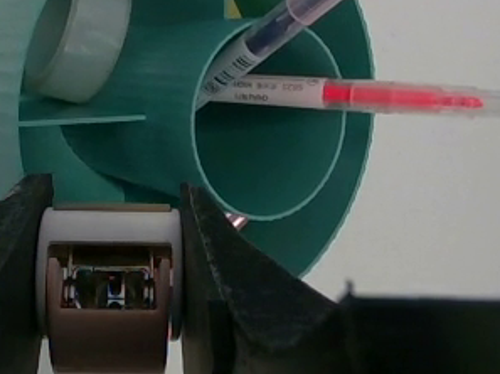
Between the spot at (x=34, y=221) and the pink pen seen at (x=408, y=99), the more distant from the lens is the pink pen seen at (x=408, y=99).
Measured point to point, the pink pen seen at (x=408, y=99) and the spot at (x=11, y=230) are 14 cm apart.
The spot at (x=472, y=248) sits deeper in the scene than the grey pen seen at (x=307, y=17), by 33 cm.
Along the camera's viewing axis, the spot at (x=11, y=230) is 10 cm out.
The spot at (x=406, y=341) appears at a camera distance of 4 cm.
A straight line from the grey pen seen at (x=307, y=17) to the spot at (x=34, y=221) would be 10 cm long.
